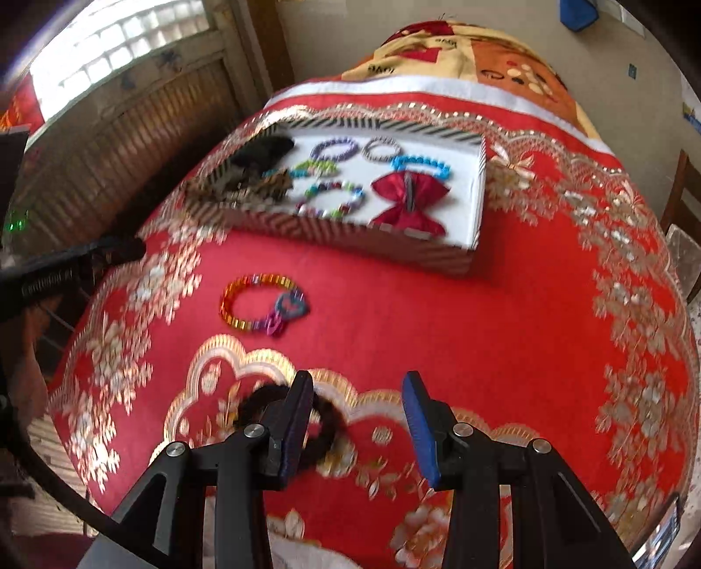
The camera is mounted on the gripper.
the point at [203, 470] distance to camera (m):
0.06
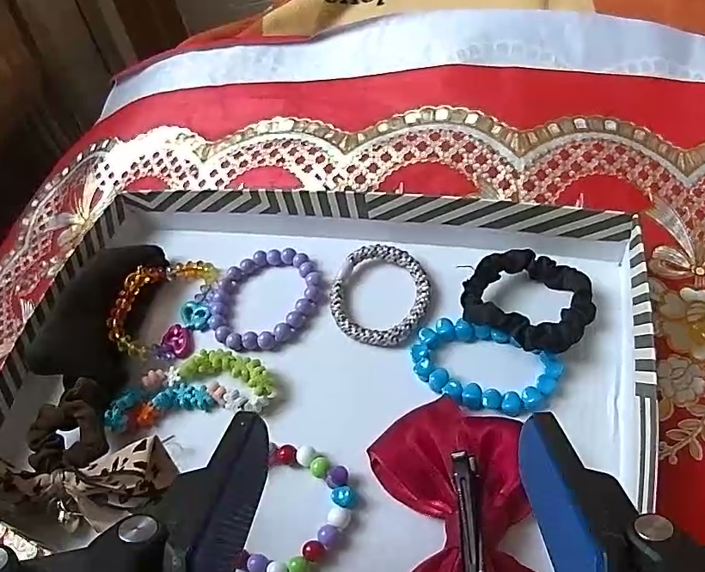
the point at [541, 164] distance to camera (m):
0.30
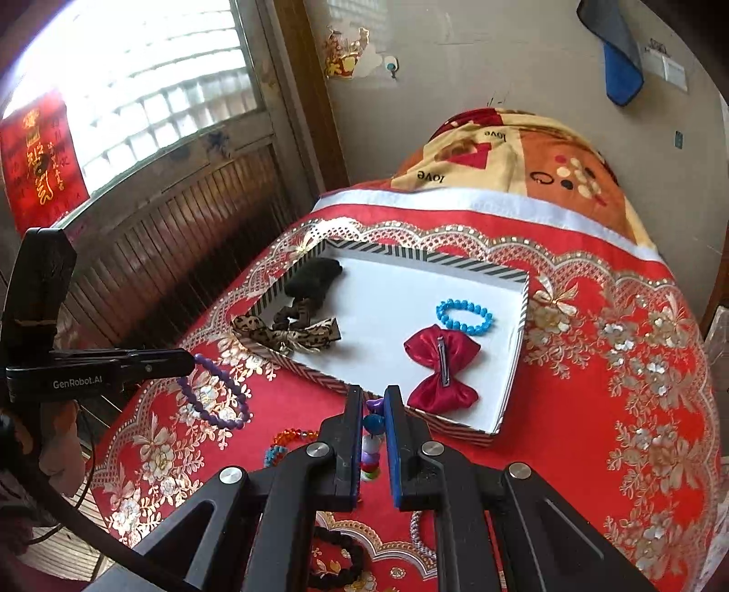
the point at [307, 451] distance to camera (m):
0.08
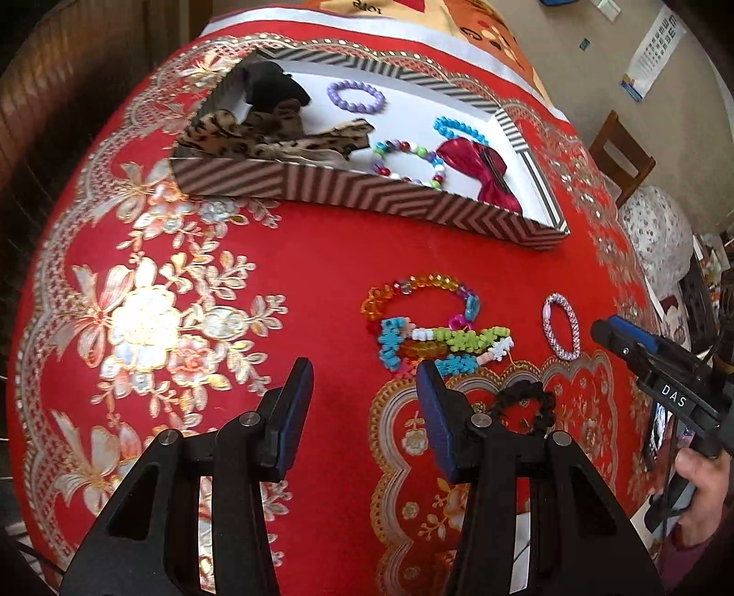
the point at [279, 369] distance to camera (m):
0.14
